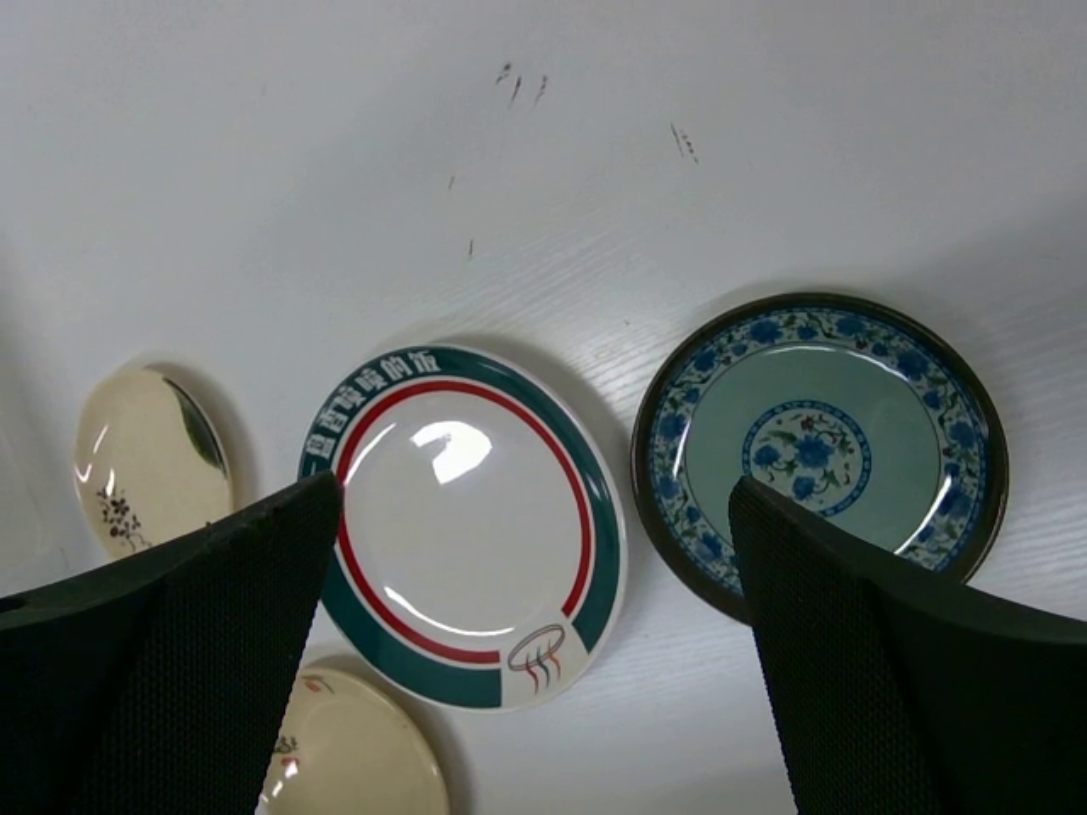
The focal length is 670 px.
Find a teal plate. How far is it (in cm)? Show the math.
Position in the image: (827, 398)
Opposite edges: (634, 482), (995, 415)
Apparent size = sqrt((995 - 634)^2 + (482 - 415)^2) = 367 px
Actual size: about 14.9 cm
Distance from the camera = focal length * actual size / apparent size = 670 * 14.9 / 367 = 27.2 cm
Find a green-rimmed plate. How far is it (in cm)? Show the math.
Position in the image: (478, 576)
Opposite edges: (433, 347), (500, 707)
Apparent size = sqrt((500 - 433)^2 + (707 - 347)^2) = 366 px
Actual size: about 19.4 cm
Distance from the camera = focal length * actual size / apparent size = 670 * 19.4 / 366 = 35.5 cm
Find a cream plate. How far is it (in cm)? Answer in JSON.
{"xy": [349, 756], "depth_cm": 42.2}
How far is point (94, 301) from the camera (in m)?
0.460
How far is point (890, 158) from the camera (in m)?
0.269
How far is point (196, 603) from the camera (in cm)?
9.2
